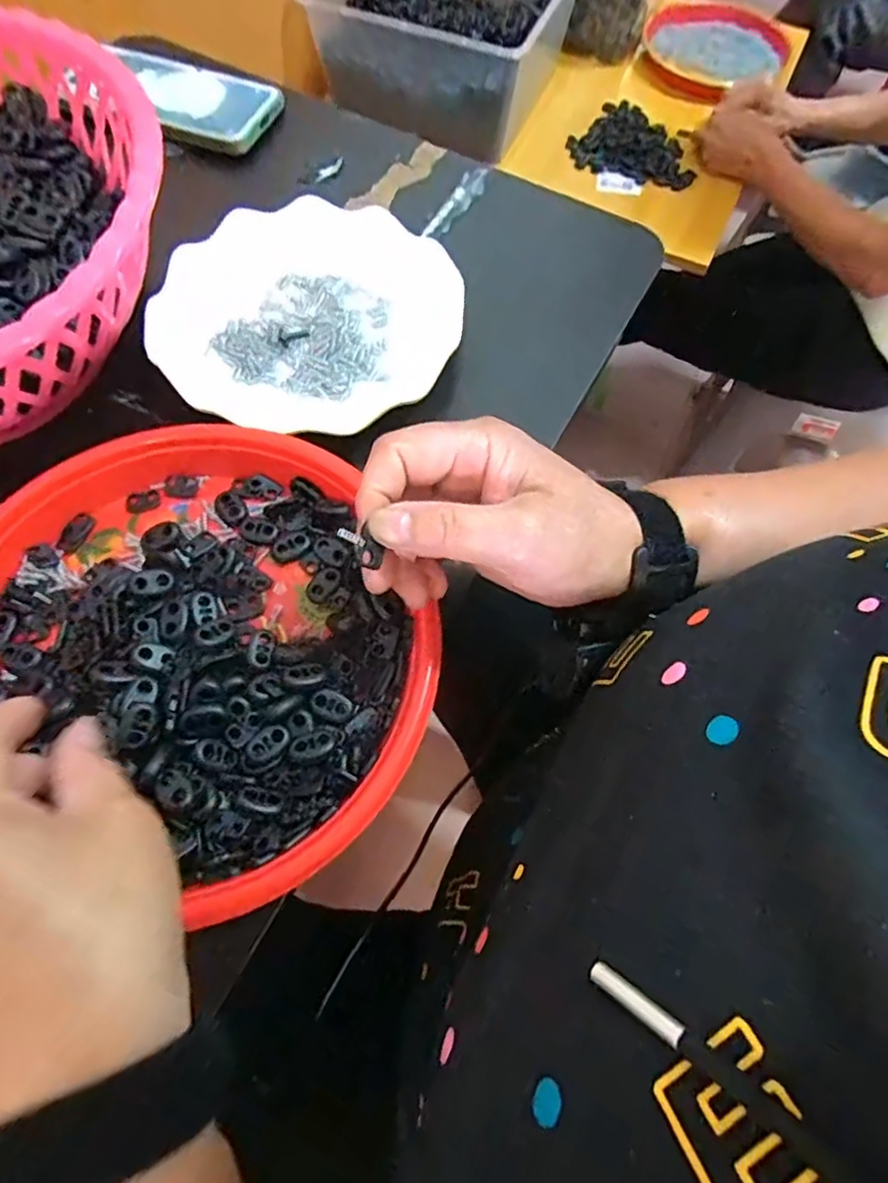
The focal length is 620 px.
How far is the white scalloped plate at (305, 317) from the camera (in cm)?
39.1
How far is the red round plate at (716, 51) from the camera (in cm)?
93.2
